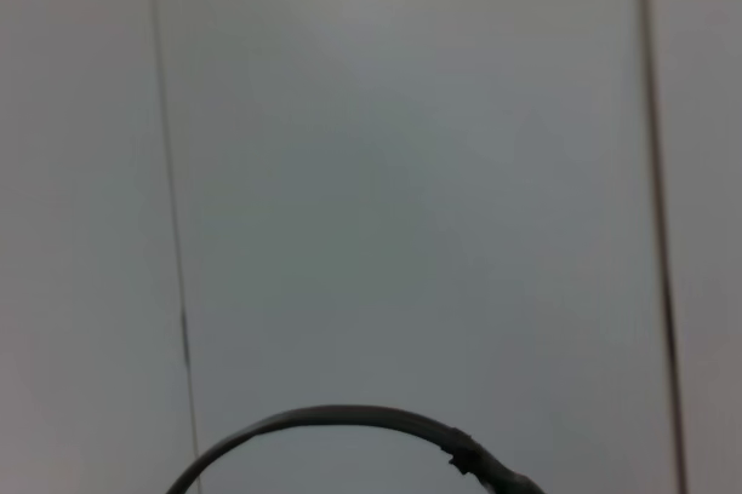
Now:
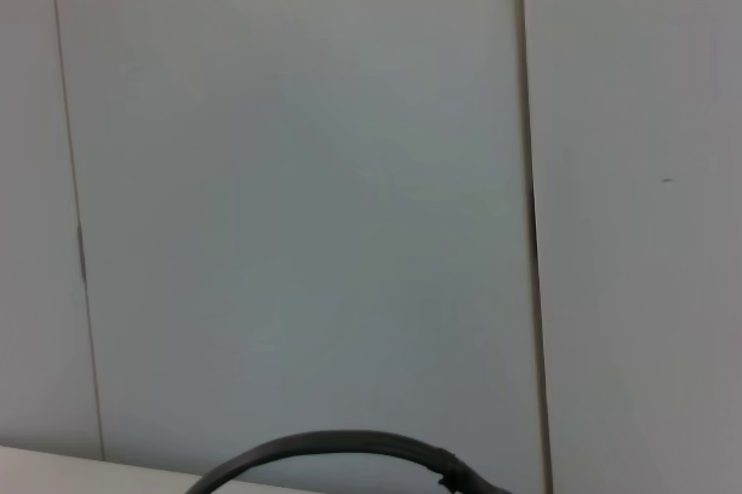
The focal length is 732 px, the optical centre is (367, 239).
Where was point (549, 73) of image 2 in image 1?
[693, 160]
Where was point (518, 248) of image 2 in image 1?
[660, 358]
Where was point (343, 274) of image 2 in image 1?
[456, 375]
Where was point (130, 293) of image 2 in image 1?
[233, 383]
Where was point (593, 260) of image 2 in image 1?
out of view
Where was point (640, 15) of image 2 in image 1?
out of view
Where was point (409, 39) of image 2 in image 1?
[525, 123]
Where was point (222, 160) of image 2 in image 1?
[325, 249]
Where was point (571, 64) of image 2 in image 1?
[719, 151]
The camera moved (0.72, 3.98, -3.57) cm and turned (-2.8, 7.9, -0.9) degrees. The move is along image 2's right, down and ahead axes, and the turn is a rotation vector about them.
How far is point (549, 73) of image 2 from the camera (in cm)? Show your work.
Same point in image 1: (693, 160)
Lens distortion: small
Corrected for the turn = (693, 160) rotated by (2.8, -7.9, 0.9) degrees = (581, 133)
Parallax in y = 133 - 73 = 60 px
Pixels from centre = 133 - 239 = -106 px
Depth = (focal length * move down - pixels from centre * move ahead) / parallax = (732 * 3.98 - (-106) * (-3.57)) / 60 = (2913.36 - 378.42) / 60 = 2534.94 / 60 = 42.2 cm
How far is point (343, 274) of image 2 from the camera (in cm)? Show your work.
Same point in image 1: (456, 375)
Lens distortion: small
Corrected for the turn = (456, 375) rotated by (2.8, -7.9, 0.9) degrees = (352, 338)
Parallax in y = 338 - 274 = 64 px
Pixels from centre = 338 - 239 = 99 px
Depth = (focal length * move down - pixels from centre * move ahead) / parallax = (732 * 3.98 - 99 * (-3.57)) / 64 = (2913.36 - (-353.43)) / 64 = 3266.79 / 64 = 51.0 cm
